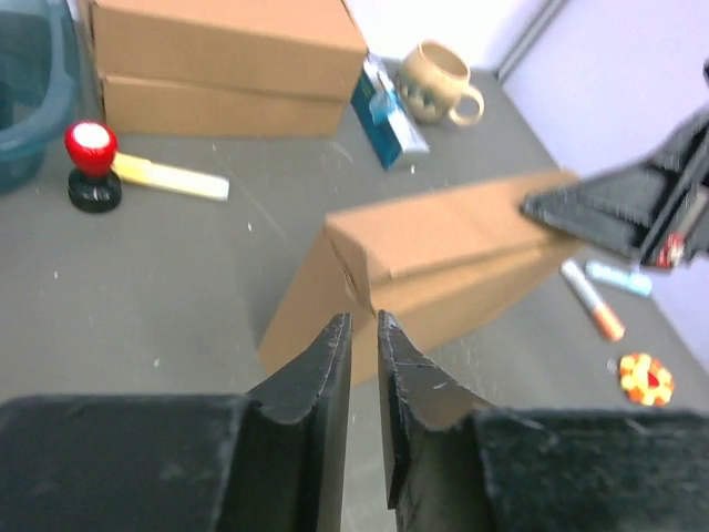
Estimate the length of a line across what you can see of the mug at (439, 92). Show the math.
Actual span ~ 12.2 cm
Endpoints: (417, 47), (455, 123)
Span in the image = sqrt((455 - 417)**2 + (123 - 47)**2) = 85 px
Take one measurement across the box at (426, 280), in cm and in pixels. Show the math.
Actual span ~ 23.8 cm
Endpoints: (276, 313), (576, 249)
Span in the image = sqrt((576 - 276)**2 + (313 - 249)**2) = 307 px
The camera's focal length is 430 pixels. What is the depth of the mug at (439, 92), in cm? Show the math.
Depth = focal length * actual span / span in the image = 430 * 12.2 / 85 = 61.7 cm
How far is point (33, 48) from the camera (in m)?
0.381
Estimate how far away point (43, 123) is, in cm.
30.9
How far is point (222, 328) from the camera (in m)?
0.371
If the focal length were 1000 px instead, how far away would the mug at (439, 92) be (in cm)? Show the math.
Depth = focal length * actual span / span in the image = 1000 * 12.2 / 85 = 143.5 cm
